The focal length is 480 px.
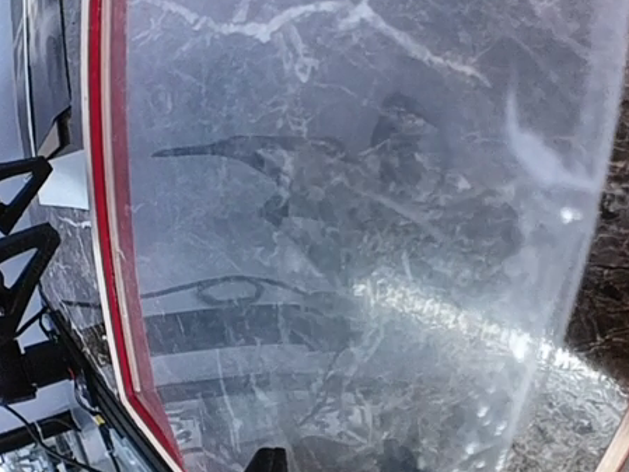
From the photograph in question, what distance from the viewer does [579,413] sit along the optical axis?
10.3cm

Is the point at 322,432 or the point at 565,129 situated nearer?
the point at 565,129

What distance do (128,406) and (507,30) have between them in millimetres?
370

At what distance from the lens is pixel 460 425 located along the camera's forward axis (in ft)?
0.44

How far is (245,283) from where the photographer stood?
0.668 feet

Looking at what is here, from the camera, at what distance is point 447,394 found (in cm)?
13.4

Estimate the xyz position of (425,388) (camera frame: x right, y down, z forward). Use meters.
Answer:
(0.034, 0.047, 0.140)

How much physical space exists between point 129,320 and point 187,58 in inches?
8.22

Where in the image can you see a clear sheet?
(373,167)

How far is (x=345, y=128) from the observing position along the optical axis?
0.14 metres

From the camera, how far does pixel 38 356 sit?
0.58m

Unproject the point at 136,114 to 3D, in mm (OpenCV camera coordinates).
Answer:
(-103, -69, 257)

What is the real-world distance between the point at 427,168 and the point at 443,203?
0.01 m

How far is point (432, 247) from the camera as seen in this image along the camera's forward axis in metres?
0.13

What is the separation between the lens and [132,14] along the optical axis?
24.1 cm

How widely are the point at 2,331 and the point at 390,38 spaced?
284 mm

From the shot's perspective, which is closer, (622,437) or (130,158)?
(622,437)

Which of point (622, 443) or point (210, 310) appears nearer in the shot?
point (622, 443)
